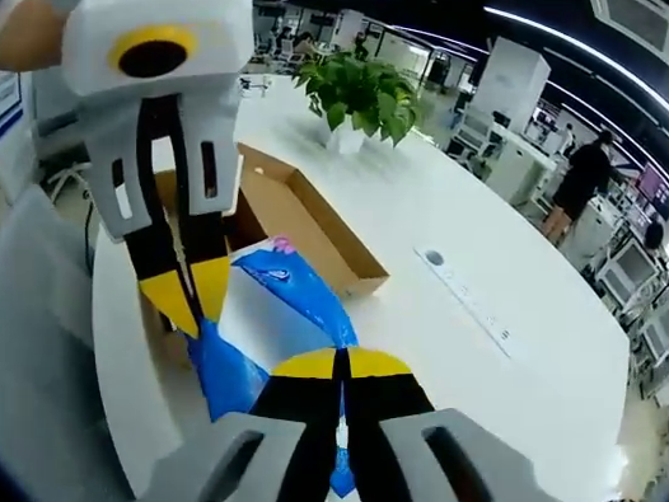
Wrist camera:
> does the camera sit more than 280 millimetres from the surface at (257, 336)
No.
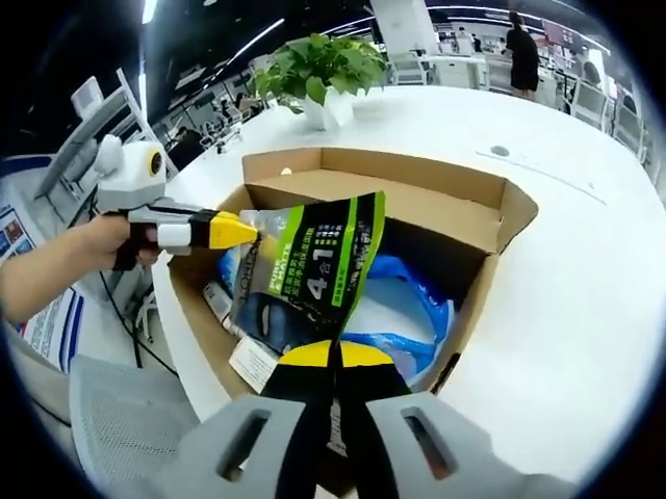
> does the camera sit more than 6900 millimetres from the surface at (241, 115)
No.
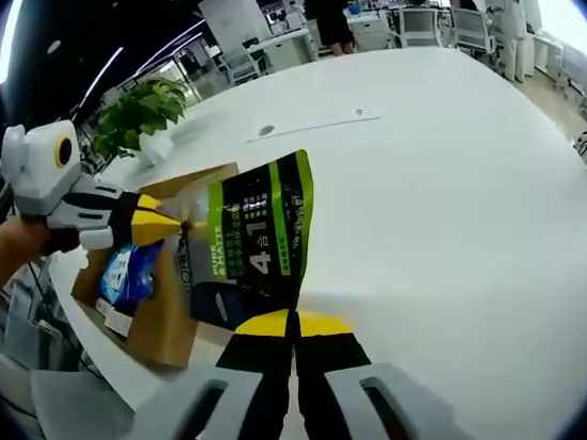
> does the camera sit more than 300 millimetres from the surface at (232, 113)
Yes.
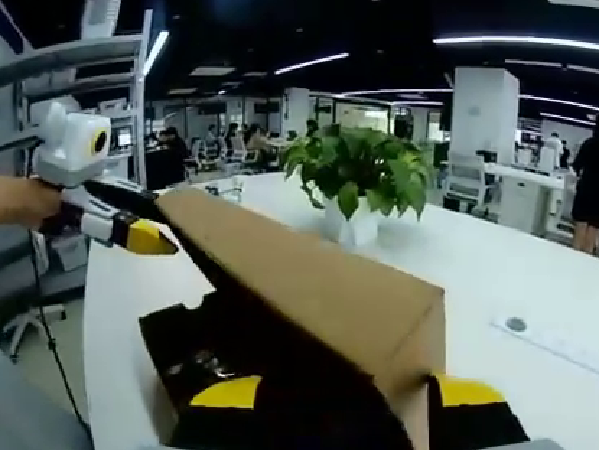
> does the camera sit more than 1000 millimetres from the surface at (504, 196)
Yes.
